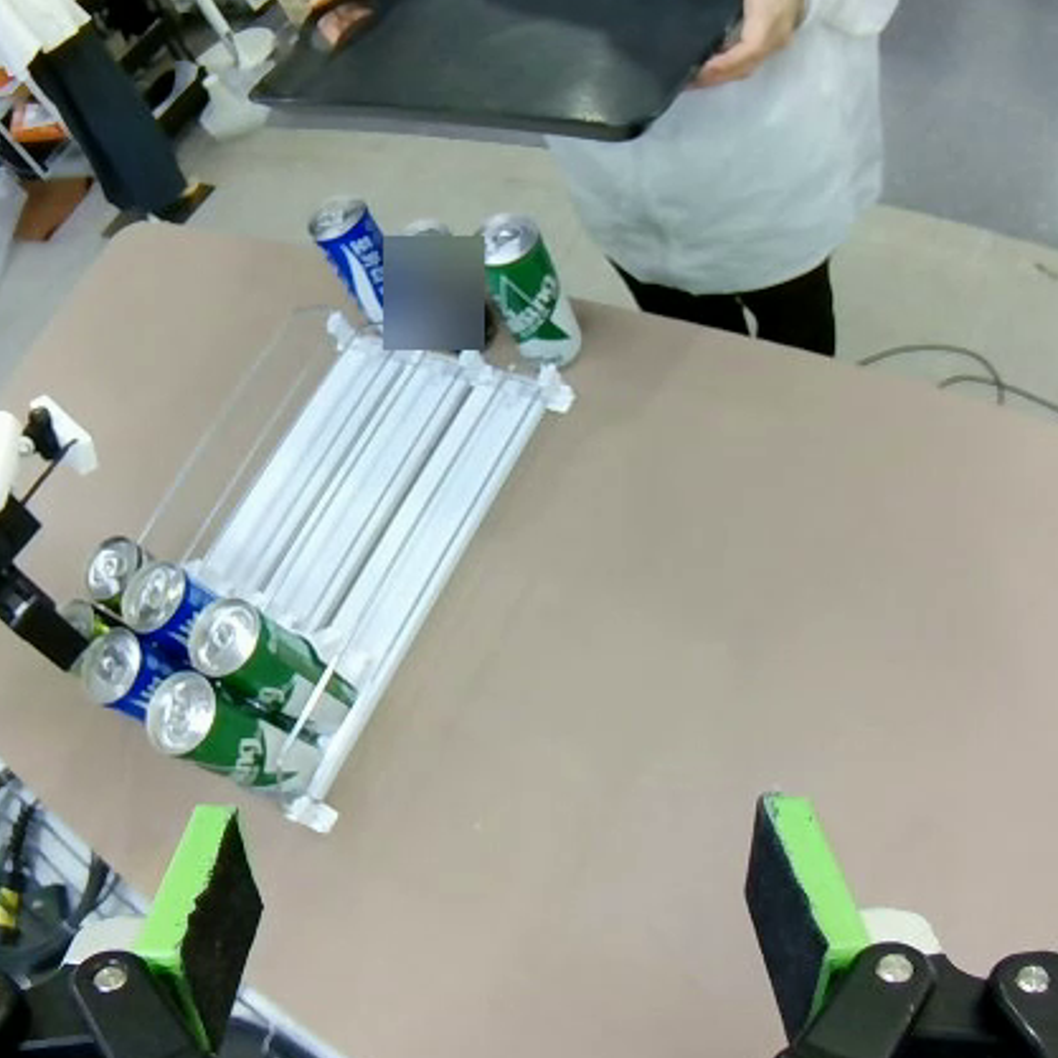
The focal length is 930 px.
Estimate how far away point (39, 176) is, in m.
3.119
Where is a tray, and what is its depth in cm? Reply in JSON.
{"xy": [556, 36], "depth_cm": 62.1}
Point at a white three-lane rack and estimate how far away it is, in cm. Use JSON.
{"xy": [348, 513], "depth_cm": 72.5}
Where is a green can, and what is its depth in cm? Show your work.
Position in the image: (523, 280)
Opposite edges: (497, 304), (560, 277)
Size in the image = sqrt((560 - 497)^2 + (304 - 277)^2) = 69 px
True size: about 5.2 cm
Distance from the camera = focal length * true size / size in the image = 930 * 5.2 / 69 = 70.1 cm
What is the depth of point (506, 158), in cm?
226.6
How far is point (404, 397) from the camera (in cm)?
76.4
